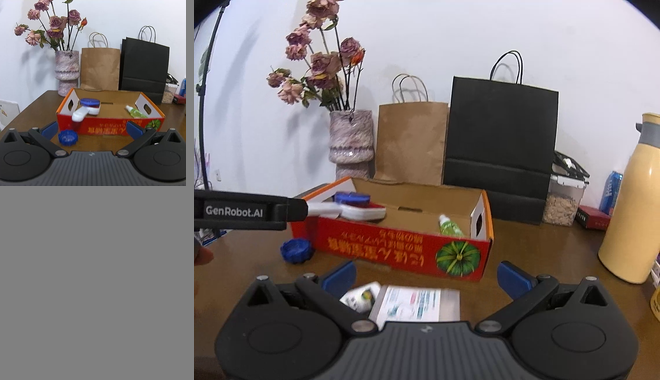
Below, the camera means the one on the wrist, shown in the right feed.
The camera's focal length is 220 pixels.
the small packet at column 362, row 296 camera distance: 0.215 m
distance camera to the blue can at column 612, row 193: 0.462 m
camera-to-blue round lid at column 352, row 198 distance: 0.352 m
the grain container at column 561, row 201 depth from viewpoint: 0.461 m
